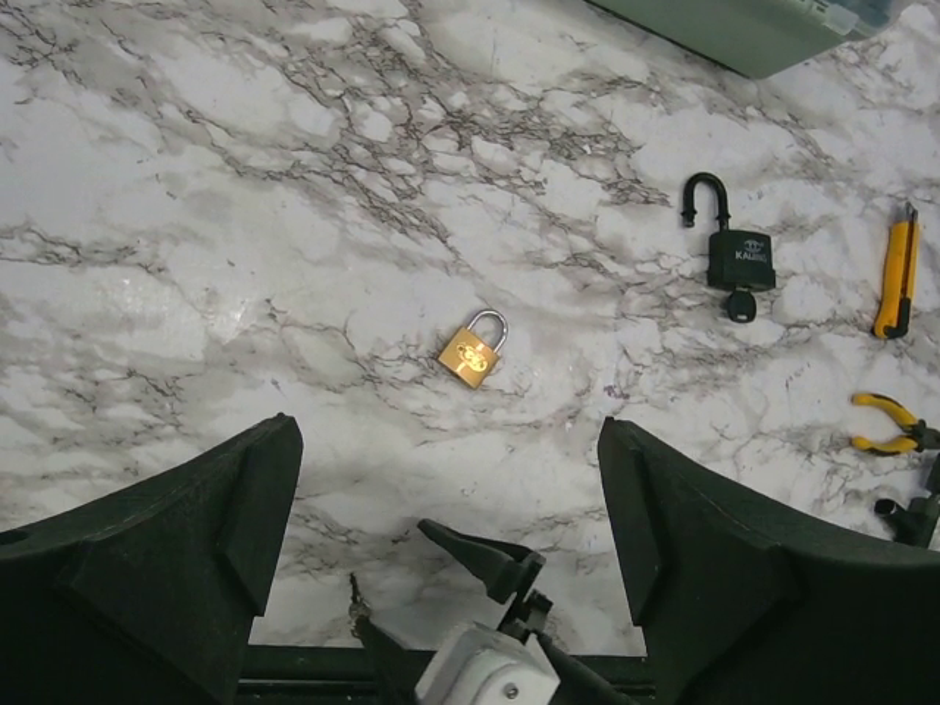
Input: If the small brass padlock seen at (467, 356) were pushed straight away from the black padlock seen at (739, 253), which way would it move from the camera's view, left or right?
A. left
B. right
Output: A
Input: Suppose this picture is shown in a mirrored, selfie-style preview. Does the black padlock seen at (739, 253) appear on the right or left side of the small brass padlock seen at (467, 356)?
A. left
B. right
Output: A
